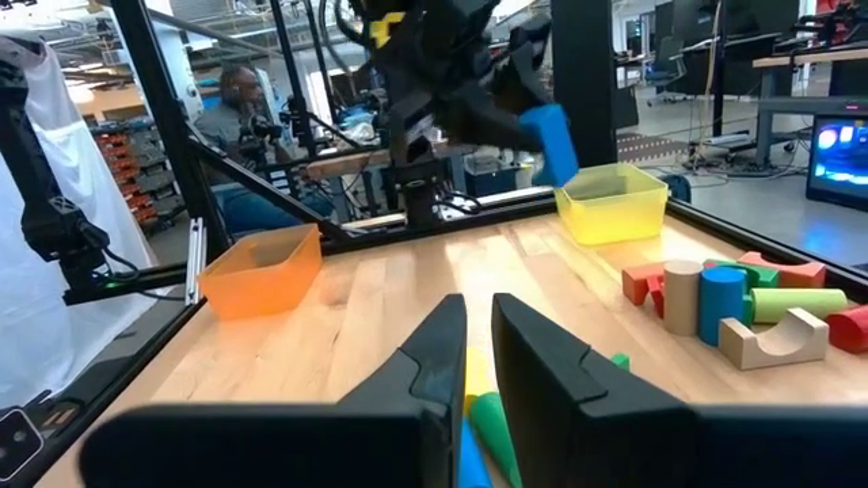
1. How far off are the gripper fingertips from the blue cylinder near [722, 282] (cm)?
~32 centimeters
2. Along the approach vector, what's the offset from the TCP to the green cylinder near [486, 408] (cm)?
~15 centimeters
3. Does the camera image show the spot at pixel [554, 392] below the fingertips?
yes
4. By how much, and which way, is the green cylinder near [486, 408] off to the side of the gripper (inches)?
1 inch to the right
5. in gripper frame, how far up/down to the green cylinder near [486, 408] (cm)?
16 centimeters down
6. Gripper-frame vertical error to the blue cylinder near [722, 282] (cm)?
9 centimeters down
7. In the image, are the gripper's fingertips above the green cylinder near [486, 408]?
yes
